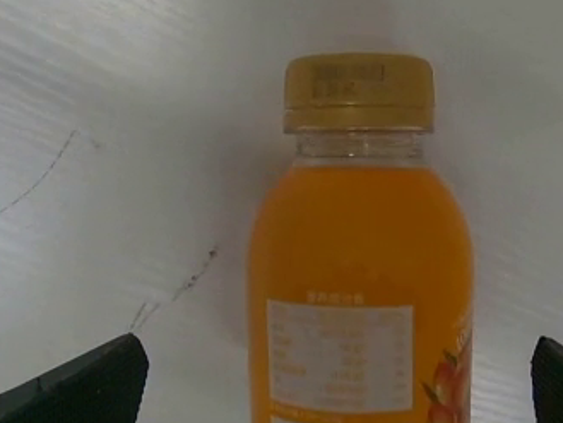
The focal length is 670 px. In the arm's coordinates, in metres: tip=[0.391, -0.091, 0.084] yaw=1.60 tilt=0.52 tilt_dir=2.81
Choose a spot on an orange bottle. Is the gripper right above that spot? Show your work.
Orange bottle: pixel (361, 336)
Going straight down, the gripper lands at: (325, 322)
Offset right in the image ≈ 0.009 m
Offset up in the image ≈ -0.002 m
Image right, in the arm's axes = (cos(yaw), sin(yaw)) = (cos(1.60), sin(1.60)) = (-0.029, 1.000)
Image up, in the arm's axes = (-sin(yaw), cos(yaw)) = (-1.000, -0.029)
Move = offset right × image right + offset up × image up = 0.009 × (-0.029, 1.000) + (-0.002) × (-1.000, -0.029) = (0.002, 0.009) m
Target = tip + move = (0.391, -0.091) + (0.002, 0.009) = (0.393, -0.082) m
Length of the move = √(0.002² + 0.009²) = 0.009 m
Lined up (within 0.02 m)? 0.009 < 0.02, so yes
